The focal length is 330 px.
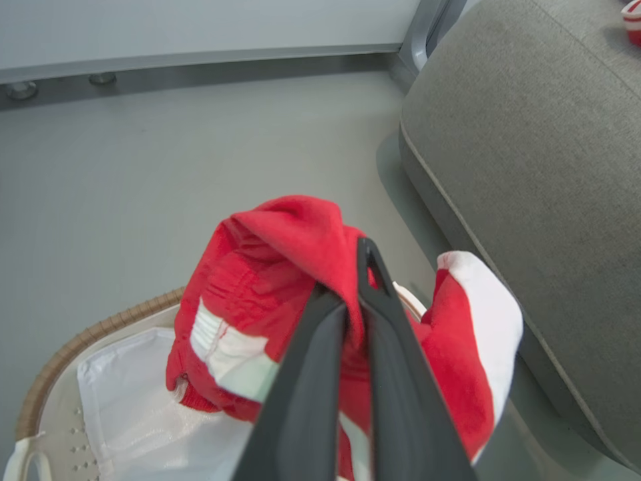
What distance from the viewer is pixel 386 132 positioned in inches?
24.42

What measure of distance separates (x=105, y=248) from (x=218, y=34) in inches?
13.43

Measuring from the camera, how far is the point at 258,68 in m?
0.62

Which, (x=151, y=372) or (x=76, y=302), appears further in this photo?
(x=76, y=302)

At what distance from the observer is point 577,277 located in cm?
29.6

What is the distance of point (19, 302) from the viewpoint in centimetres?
36.7

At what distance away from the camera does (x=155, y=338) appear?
0.913 feet

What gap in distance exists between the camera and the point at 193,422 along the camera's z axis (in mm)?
308

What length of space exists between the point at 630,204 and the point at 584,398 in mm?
215

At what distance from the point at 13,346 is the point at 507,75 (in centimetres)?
58.0

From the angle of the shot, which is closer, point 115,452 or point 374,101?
point 115,452

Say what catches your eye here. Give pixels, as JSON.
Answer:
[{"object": "fabric", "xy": [278, 254]}]

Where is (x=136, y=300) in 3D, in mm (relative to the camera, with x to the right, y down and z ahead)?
(-213, 70, 394)

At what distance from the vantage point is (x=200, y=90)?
1.844 feet

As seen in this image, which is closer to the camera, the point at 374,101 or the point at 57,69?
the point at 57,69

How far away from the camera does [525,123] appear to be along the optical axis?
302 millimetres

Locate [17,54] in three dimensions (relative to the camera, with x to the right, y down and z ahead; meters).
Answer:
(-0.370, -0.226, 0.394)

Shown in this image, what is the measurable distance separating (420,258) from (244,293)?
43.4 centimetres
